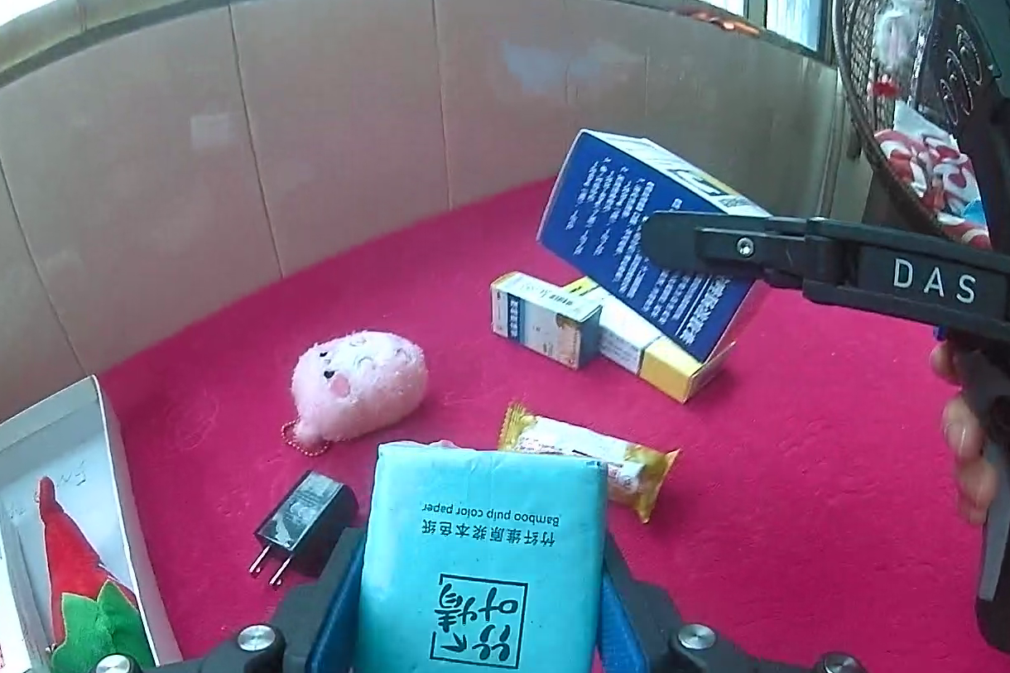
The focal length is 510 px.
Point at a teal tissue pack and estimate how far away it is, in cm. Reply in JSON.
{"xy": [484, 546], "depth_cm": 9.8}
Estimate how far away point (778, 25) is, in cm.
102.1
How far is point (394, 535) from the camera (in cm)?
10.0
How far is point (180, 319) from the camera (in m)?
0.37
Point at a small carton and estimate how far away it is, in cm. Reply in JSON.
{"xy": [554, 322], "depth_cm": 29.5}
